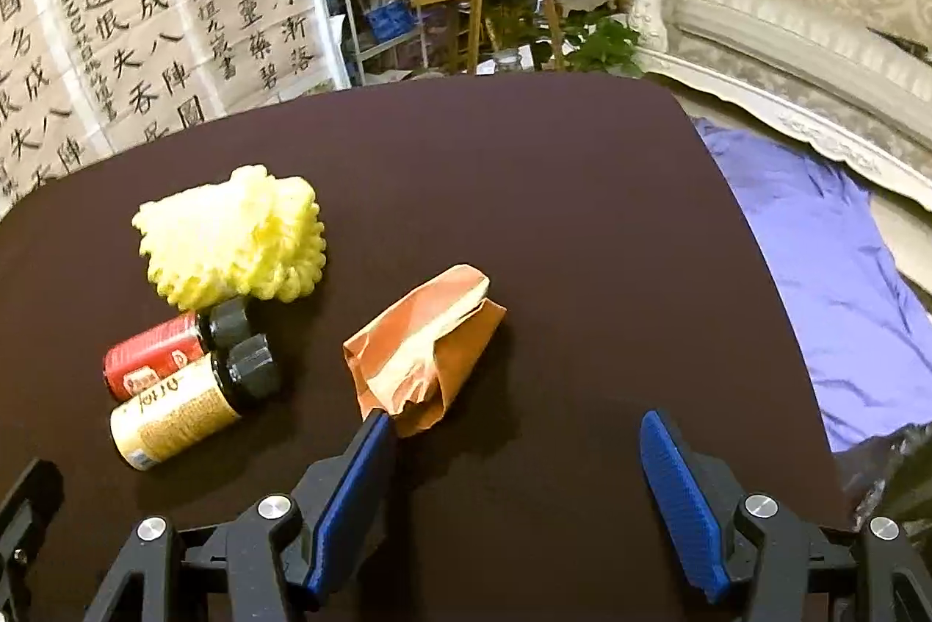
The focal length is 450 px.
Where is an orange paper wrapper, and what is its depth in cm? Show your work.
Position in the image: (410, 361)
Edge pixels: (359, 406), (492, 302)
Size in pixels = √((492 − 359)² + (406 − 302)²) = 169 px
Actual size ≈ 4.8 cm
Depth = focal length × actual size ÷ size in pixels = 450 × 4.8 ÷ 169 = 12.8 cm
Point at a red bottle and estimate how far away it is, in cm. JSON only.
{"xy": [153, 354], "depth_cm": 12.2}
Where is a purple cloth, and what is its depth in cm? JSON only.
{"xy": [879, 367], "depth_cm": 78.2}
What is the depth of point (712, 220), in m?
0.179
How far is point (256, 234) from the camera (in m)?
0.133
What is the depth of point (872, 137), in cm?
101.8
